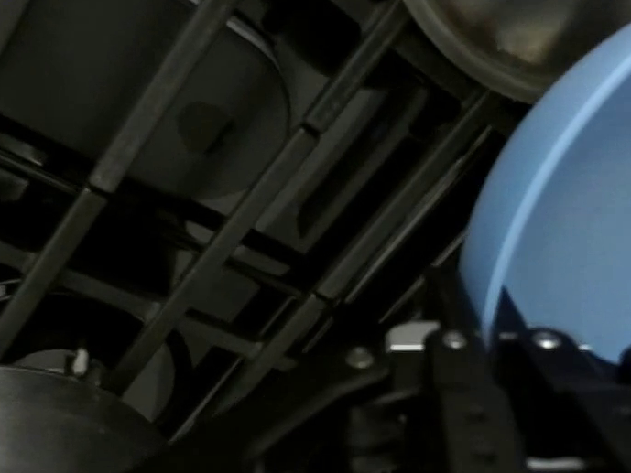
Distance from point (286, 337) to point (188, 253) (centimeters)? No need to be exact. -> roughly 7 centimetres
In the actual world, point (508, 328) is how far from point (165, 218) (centimeters)? No need to be exact. -> roughly 19 centimetres
distance camera point (188, 271)
In centimeters, please. No need to be exact. -> roughly 28 centimetres
For this image, is point (227, 341) less than 13 centimetres away from the camera? Reply YES or NO. -> NO
